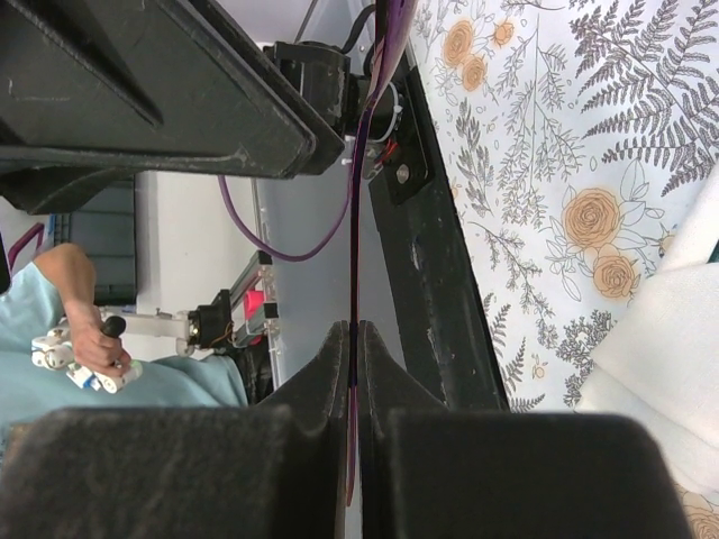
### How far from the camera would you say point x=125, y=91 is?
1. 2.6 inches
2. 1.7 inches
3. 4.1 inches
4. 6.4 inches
3

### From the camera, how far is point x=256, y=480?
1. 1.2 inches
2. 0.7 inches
1

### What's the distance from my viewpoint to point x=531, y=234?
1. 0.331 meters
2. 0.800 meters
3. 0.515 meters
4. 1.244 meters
1

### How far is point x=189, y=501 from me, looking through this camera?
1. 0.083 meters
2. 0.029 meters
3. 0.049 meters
2

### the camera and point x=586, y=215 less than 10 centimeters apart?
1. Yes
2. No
2

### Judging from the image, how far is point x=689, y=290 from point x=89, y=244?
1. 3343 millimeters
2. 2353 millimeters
2

